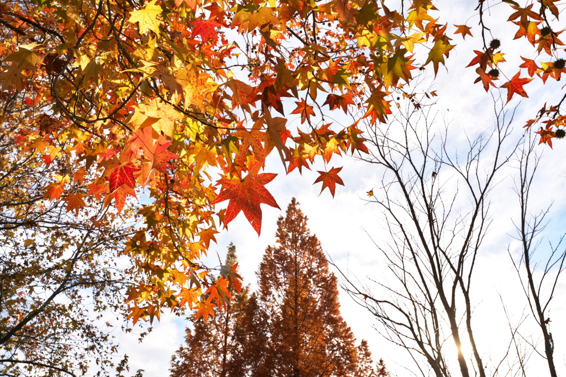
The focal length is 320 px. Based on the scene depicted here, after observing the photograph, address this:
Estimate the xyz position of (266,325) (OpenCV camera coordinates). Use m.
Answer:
(-0.73, 5.95, 14.02)

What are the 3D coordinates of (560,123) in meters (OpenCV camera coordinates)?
(2.36, -0.56, 2.76)

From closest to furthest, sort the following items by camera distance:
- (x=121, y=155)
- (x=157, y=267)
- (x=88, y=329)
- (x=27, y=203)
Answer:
(x=121, y=155) < (x=157, y=267) < (x=27, y=203) < (x=88, y=329)

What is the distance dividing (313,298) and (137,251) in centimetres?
1266

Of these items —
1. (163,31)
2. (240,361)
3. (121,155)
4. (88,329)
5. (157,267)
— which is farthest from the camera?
(240,361)

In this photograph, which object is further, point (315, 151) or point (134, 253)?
point (134, 253)

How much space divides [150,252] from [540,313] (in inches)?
137

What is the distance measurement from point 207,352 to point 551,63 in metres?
18.7

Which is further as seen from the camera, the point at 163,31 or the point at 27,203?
the point at 27,203

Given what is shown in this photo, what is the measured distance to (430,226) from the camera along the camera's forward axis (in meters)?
3.47

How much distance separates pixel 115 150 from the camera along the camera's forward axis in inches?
72.4

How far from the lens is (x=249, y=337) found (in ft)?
48.1

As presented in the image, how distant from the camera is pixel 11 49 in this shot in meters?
4.64

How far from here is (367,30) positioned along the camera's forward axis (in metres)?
1.73

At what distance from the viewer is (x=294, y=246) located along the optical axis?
16.2 meters

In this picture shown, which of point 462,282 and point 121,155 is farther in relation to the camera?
point 462,282

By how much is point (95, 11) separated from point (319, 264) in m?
14.1

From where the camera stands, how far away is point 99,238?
762cm

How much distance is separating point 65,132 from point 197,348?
17.3m

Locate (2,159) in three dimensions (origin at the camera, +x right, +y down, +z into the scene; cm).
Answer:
(-551, -56, 638)

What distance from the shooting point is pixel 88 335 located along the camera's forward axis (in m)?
7.65

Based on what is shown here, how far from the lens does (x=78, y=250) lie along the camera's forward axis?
7547mm

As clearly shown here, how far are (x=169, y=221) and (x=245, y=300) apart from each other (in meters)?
19.1
